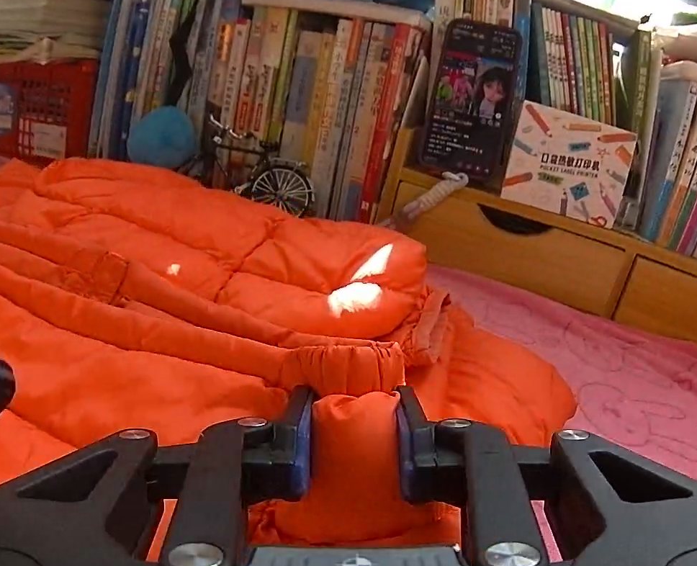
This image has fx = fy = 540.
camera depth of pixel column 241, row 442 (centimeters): 9
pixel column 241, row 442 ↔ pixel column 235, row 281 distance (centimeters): 17
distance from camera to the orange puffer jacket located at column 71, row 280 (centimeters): 24
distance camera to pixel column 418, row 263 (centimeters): 28
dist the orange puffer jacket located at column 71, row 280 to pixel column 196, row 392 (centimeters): 10
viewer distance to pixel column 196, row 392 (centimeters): 19
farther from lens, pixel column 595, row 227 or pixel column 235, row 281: pixel column 595, row 227
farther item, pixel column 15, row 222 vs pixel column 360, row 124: pixel column 360, row 124
